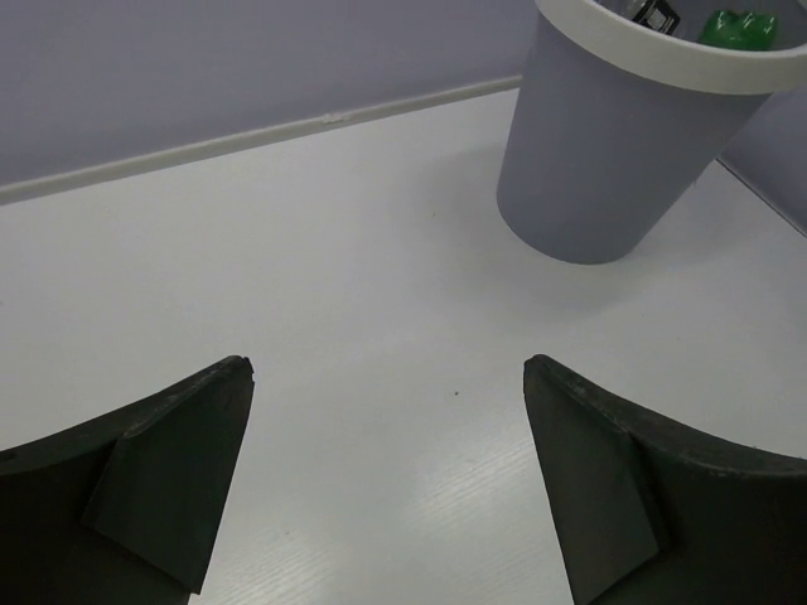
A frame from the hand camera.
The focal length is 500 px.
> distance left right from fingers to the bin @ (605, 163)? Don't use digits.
right nineteen centimetres
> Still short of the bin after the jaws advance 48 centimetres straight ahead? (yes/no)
no
